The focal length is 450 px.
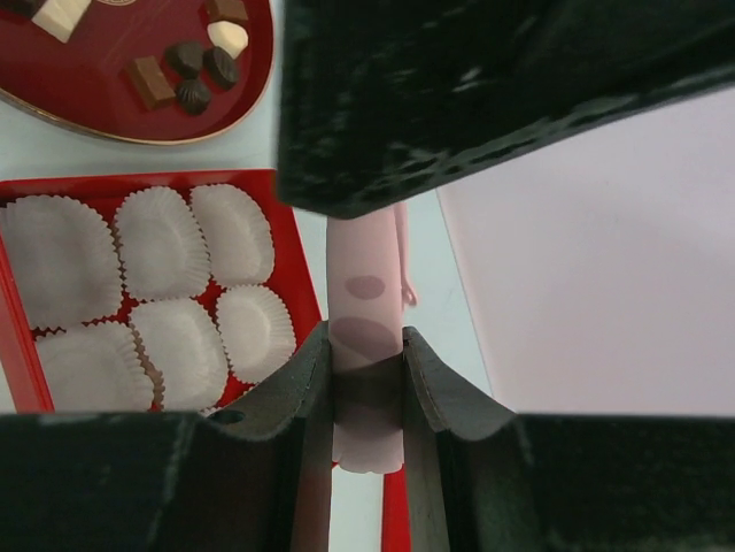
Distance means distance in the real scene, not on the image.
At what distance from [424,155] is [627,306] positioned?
0.631 meters

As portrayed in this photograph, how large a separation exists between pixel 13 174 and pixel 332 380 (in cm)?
28.5

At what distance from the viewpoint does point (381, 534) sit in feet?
1.580

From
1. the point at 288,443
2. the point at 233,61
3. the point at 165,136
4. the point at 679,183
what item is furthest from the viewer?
the point at 679,183

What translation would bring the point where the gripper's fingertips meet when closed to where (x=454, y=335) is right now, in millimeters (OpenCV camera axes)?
(121, 65, 511)

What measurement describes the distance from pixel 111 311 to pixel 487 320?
55.1cm

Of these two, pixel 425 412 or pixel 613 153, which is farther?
pixel 613 153

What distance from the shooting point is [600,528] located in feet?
0.094

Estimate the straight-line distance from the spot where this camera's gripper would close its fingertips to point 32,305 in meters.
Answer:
0.227

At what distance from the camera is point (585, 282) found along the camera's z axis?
0.614 meters

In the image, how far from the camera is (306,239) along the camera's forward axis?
46.2cm

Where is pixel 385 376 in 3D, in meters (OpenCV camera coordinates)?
(0.003, 0.026, 0.120)

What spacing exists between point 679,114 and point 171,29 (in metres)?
0.533

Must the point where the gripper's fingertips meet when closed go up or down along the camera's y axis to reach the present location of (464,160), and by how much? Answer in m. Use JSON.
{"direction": "up", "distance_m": 0.032}

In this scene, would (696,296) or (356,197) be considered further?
(696,296)

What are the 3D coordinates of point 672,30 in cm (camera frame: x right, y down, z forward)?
(2.8, -2.3, 4.2)

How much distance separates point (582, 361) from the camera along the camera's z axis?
64.7 cm

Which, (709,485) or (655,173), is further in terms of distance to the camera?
(655,173)

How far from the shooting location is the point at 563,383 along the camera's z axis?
0.673 meters

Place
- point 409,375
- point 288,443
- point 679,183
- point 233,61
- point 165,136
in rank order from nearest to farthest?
point 288,443, point 409,375, point 165,136, point 233,61, point 679,183

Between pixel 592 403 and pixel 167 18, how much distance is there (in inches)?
27.46

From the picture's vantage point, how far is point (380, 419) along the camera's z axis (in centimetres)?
12.4

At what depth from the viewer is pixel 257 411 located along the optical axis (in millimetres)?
76

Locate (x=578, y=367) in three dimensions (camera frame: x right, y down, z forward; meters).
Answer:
(0.301, 0.129, 0.653)

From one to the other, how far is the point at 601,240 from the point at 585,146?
12.4 centimetres

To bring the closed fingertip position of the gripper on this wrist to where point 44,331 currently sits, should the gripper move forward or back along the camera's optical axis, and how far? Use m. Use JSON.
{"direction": "forward", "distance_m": 0.111}

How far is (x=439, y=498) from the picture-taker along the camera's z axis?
0.061 m
